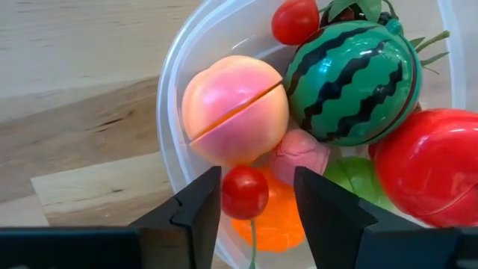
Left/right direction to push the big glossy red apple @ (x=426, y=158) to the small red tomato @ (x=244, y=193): left.
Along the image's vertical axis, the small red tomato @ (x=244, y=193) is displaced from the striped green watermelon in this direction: down.
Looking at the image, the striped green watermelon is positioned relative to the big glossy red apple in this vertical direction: up.
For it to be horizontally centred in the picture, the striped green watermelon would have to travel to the left.
